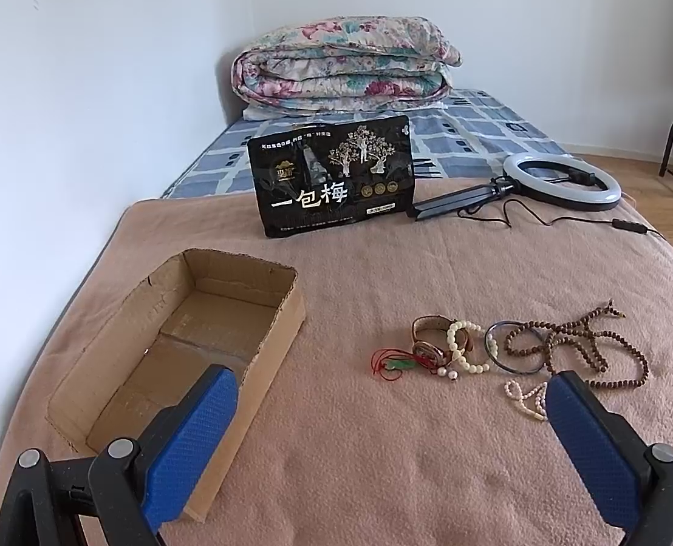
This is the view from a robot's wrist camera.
In this picture, how far from the camera is the spot at pixel (652,196)?
(1) 1238 millimetres
(2) 818 millimetres
-> 1
From this vantage point, how far off is the spot at pixel (664,394)?
(1) 490 millimetres
(2) 933 millimetres
(3) 258 millimetres
(4) 135 millimetres
-> 3
How far is the spot at pixel (307,352) from where the picture was taken?
(1) 372 millimetres
(2) 782 millimetres
(3) 540 millimetres
-> 1
Which is nearer to the camera, would you say: the spot at pixel (396,13) or the spot at pixel (443,352)?
(1) the spot at pixel (396,13)
(2) the spot at pixel (443,352)
-> 2
Can you tell how far the spot at pixel (107,412) is from the camera?
(1) 207 millimetres
(2) 312 millimetres
(3) 137 millimetres
(4) 471 millimetres
-> 2
Looking at this photo, what's the depth of the spot at pixel (263,42)?
(1) 991 millimetres
(2) 349 millimetres
(3) 495 millimetres
(4) 700 millimetres
-> 1
Checking: how far is the spot at pixel (263,42) from the spot at pixel (107,412)?
(1) 1087 millimetres
(2) 2275 millimetres
(3) 520 millimetres
-> 1
